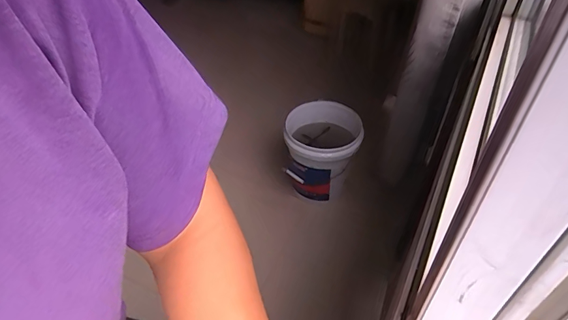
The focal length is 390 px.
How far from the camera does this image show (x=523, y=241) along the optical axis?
20.2 cm

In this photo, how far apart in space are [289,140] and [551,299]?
1.06 meters

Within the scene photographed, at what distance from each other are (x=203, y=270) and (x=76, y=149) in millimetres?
146

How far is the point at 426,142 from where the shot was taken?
1.76 metres

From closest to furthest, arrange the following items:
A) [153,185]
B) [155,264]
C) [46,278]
[46,278]
[153,185]
[155,264]

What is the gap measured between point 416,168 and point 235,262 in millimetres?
1729

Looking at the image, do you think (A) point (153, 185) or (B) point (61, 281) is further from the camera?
(A) point (153, 185)

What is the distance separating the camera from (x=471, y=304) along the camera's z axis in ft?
0.85

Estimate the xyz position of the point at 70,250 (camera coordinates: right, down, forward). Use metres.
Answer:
(-0.098, 0.042, 0.177)

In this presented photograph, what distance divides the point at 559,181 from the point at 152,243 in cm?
25.3

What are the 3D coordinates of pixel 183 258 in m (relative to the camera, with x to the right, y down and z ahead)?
(-0.077, 0.076, 0.295)

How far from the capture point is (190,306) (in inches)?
11.60

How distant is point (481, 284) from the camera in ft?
0.78

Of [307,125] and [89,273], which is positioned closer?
[89,273]

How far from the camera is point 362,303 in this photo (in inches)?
54.37

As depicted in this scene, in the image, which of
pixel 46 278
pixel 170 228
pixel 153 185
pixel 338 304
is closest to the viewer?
pixel 46 278

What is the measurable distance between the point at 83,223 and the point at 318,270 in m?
1.37

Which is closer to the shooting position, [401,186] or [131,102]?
[131,102]

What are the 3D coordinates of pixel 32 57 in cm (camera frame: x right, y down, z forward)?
(-9.9, -4.1, 15.2)

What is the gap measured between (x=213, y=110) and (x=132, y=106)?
86 mm

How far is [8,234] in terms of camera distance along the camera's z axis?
154 mm

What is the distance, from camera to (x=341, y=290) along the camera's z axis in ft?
4.65

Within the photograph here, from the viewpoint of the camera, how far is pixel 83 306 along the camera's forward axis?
0.18m
